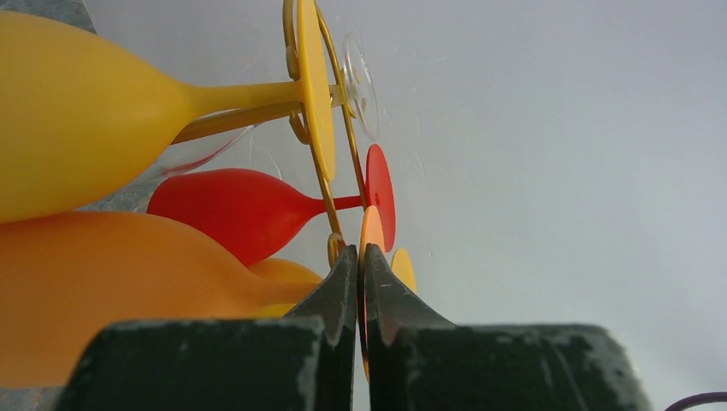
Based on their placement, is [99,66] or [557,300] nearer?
[99,66]

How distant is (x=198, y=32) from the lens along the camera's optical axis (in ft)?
1.68

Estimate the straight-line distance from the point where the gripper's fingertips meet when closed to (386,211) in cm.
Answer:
13.2

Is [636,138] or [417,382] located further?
[636,138]

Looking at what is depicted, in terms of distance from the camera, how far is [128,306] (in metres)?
0.15

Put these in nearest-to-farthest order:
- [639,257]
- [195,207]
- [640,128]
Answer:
[195,207]
[640,128]
[639,257]

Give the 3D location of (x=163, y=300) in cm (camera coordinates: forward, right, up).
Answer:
(15.1, -8.5, -3.8)

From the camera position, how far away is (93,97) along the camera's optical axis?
0.465ft

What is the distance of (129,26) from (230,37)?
0.15 metres

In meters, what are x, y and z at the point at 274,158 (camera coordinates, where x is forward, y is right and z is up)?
(0.561, -0.143, 0.073)

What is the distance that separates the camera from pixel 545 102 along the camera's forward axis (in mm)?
505

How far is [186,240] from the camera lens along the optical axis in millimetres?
168

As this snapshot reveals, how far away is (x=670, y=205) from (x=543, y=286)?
0.21 meters

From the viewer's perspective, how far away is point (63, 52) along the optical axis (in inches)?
5.48

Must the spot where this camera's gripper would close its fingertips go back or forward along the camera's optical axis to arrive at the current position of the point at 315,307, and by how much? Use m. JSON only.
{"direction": "back", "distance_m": 0.064}

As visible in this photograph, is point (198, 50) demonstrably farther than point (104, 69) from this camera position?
Yes

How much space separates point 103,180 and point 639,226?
646mm

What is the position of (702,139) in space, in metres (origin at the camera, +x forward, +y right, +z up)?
(0.500, 0.454, 0.092)

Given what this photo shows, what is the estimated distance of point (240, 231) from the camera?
260 mm

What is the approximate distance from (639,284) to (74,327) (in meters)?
0.69

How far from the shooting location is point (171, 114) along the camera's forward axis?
16.3cm

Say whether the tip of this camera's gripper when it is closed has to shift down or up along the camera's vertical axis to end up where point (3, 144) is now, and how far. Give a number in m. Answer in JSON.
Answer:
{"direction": "up", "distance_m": 0.041}

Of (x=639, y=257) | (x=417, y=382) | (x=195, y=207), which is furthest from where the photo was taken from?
(x=639, y=257)

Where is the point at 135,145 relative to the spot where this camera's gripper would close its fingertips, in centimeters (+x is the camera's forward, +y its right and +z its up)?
(0.9, -9.9, 4.5)

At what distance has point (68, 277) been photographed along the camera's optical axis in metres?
0.15

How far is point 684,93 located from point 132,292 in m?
0.64

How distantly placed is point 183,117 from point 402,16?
402 millimetres
